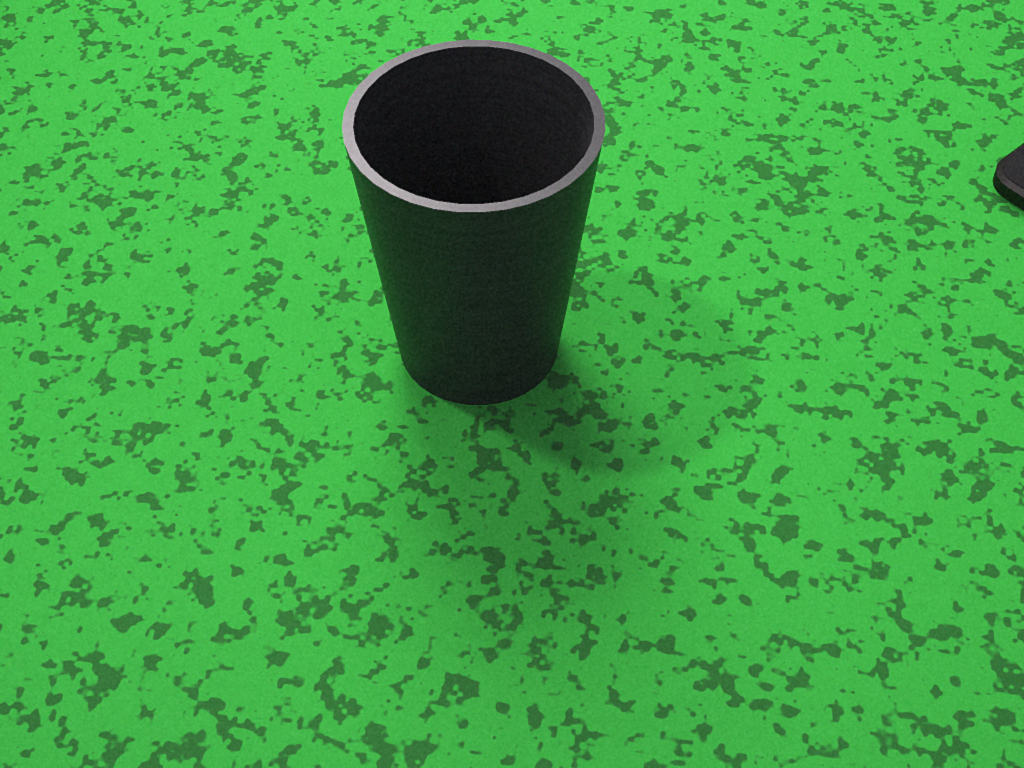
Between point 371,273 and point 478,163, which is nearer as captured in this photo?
point 478,163

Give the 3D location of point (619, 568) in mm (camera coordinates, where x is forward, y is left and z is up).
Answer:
(433, -30, -52)

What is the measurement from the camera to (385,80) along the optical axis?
43.2 cm

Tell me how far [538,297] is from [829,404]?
10.1 centimetres

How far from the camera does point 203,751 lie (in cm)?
39.6

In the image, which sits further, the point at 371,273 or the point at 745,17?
the point at 745,17

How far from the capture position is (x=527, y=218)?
401 mm

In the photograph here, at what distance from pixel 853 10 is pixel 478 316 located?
0.824ft

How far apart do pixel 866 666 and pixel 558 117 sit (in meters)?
0.174

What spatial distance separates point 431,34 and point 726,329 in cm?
18.0

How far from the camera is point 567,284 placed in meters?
0.446

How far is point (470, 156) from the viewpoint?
1.521ft

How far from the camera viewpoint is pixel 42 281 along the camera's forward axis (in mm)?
504

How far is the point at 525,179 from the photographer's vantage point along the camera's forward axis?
464 millimetres

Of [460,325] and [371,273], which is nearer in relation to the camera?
[460,325]

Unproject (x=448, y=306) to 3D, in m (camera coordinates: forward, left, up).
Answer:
(0.430, 0.018, 0.022)

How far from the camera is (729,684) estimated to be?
40.9cm
